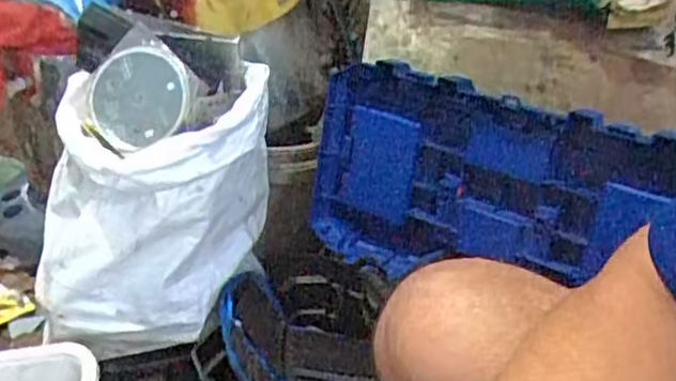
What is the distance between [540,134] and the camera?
782mm

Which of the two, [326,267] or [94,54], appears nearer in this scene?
[94,54]

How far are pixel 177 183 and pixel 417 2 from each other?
37.2cm

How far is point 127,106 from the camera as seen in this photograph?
766mm

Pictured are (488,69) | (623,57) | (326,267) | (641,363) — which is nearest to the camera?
(641,363)

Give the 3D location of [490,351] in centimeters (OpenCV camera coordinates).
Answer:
(9.3, 9.8, 43.0)

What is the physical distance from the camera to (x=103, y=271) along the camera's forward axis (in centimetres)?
77.0

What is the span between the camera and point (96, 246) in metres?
0.762

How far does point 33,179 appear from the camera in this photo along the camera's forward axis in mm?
1193

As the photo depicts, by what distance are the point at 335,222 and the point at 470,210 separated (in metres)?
0.183

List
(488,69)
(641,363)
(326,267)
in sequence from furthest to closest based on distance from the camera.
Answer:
(326,267) → (488,69) → (641,363)

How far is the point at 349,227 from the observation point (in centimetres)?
92.7

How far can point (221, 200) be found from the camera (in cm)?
79.8

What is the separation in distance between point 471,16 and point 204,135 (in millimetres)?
356

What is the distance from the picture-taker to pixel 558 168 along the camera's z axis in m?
0.781

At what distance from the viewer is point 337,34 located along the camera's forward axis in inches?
37.27

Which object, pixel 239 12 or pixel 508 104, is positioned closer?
pixel 508 104

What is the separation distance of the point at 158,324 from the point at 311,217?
0.841ft

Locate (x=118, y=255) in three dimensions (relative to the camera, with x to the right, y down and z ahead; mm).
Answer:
(-236, 70, 760)

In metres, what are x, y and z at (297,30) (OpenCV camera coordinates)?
(-0.053, -0.211, 0.934)

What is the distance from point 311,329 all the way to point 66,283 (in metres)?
0.312

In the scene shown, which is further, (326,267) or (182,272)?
(326,267)

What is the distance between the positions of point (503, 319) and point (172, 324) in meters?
0.483
